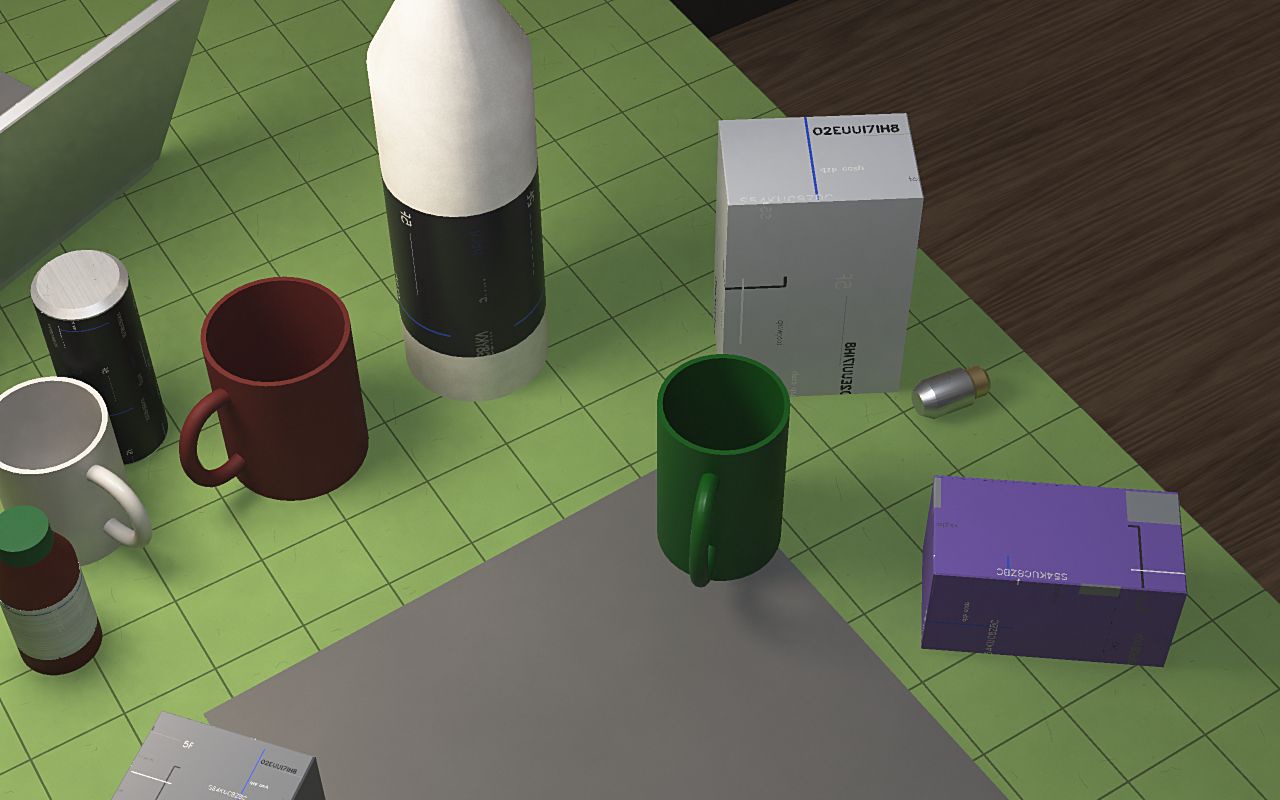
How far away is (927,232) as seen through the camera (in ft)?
8.252

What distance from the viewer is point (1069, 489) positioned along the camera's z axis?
1146 millimetres

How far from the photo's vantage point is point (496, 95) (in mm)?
1112

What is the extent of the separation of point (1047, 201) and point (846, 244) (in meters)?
1.421

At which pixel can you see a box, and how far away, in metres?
(817, 248), 1.187 metres

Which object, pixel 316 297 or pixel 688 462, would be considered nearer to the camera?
pixel 688 462

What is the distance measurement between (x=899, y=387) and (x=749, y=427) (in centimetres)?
13.8

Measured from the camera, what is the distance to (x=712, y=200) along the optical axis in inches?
54.92

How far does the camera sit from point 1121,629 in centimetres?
113.1

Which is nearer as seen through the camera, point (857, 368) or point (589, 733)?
point (589, 733)

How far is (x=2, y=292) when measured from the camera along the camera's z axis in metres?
1.344

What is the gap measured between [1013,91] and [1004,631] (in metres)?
1.643

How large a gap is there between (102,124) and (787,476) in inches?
17.99

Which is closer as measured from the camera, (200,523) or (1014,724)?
(1014,724)

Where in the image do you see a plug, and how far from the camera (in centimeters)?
(950, 391), 125.6 centimeters

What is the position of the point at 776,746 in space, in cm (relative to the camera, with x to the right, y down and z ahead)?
(7.2, 18.3, 112.2)

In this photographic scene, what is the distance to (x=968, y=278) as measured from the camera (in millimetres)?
2465

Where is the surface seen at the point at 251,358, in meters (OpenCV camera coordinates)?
(-0.228, -0.024, 1.246)

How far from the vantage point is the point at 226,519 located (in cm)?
122.5
